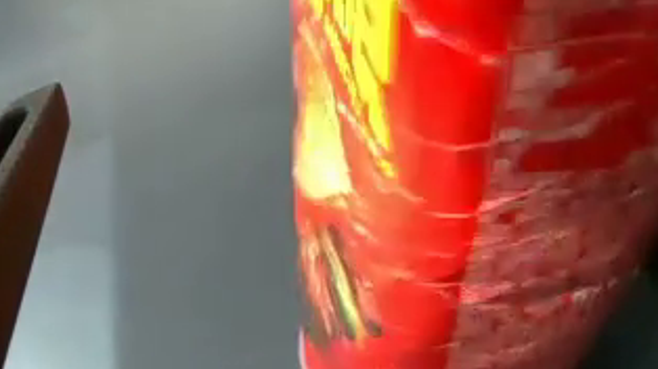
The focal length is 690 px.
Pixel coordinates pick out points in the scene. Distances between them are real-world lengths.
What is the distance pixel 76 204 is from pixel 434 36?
0.622ft

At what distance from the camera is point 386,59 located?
0.237 feet

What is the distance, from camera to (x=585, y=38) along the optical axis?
2.61 inches

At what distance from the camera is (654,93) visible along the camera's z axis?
0.073 meters

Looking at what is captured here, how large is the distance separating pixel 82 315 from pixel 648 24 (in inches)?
7.14

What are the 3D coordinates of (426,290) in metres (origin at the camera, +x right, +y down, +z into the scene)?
(0.014, 0.015, 0.100)

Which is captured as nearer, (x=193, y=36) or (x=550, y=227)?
(x=550, y=227)

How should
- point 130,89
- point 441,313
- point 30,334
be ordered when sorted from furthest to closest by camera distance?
point 130,89, point 30,334, point 441,313

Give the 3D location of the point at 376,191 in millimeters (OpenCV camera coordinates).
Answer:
(6, 1, 88)

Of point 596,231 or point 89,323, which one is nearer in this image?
point 596,231

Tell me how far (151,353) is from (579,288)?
13.2cm

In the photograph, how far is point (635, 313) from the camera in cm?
19.2

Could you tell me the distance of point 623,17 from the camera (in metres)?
0.065

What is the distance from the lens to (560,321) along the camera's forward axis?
107mm

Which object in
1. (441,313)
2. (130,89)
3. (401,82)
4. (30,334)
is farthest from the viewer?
(130,89)

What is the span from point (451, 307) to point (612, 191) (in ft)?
0.096

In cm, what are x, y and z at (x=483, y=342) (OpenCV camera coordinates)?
(2.4, 2.4, 10.9)

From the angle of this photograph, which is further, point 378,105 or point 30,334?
point 30,334

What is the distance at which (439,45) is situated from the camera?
6.8 centimetres

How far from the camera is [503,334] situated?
108 mm

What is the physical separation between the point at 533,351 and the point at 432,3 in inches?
2.69

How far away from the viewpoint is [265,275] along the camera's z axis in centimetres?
21.0
